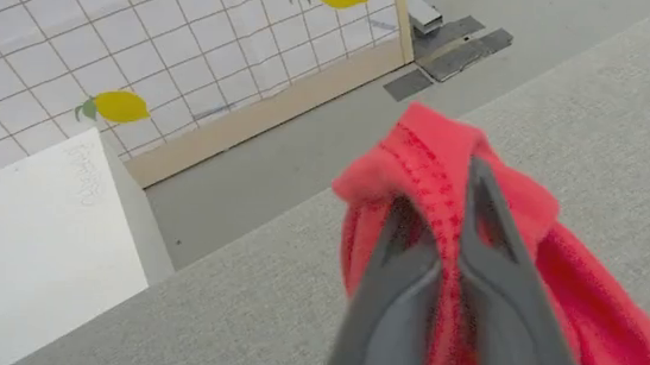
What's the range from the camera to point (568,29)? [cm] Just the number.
94.1
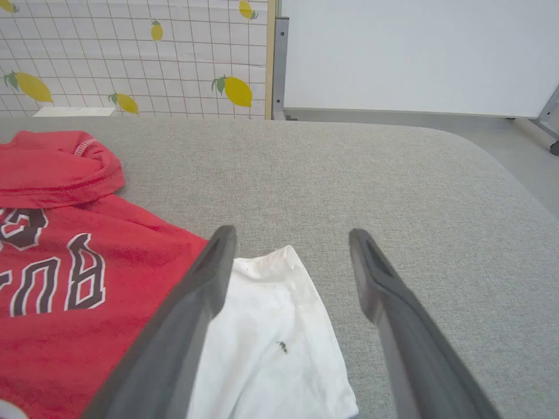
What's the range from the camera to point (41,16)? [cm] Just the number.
68.1
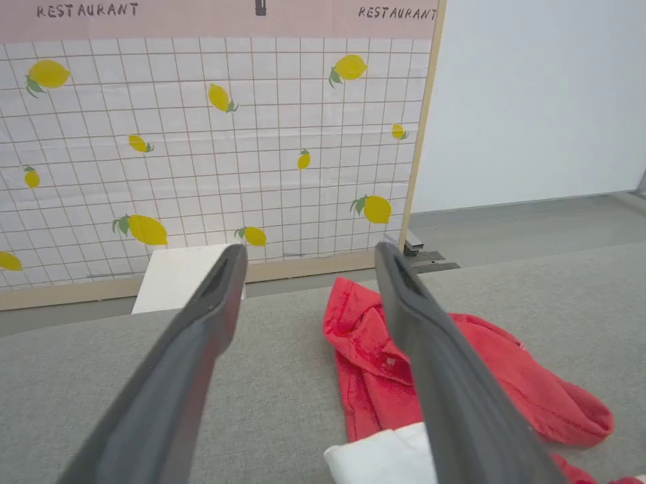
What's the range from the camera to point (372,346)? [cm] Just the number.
27.2
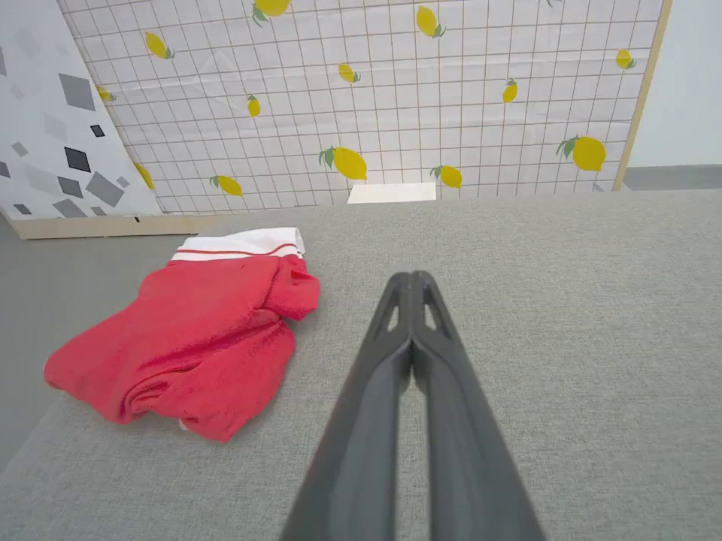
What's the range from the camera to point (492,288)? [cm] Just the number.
28.7
